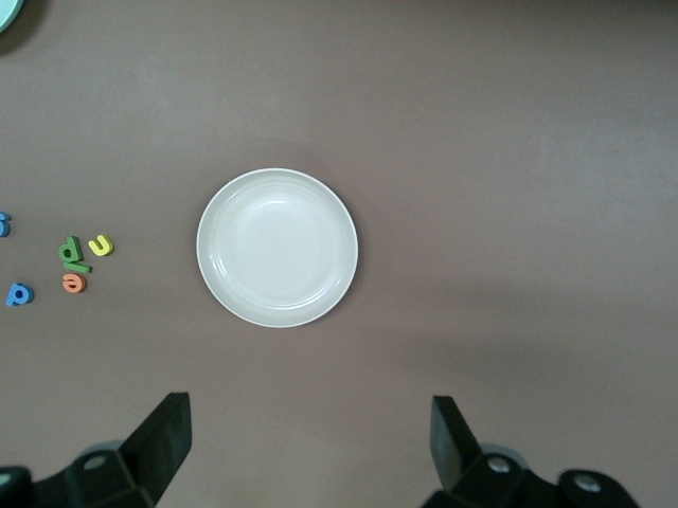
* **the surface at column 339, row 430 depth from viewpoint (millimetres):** 571
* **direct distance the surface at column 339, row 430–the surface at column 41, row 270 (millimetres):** 455
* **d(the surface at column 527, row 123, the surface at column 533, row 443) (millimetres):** 433
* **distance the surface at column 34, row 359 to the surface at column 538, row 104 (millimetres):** 742
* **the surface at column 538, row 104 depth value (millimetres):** 492
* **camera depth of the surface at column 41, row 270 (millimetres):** 539
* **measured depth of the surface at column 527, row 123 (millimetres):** 496
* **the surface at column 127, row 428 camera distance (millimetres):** 577
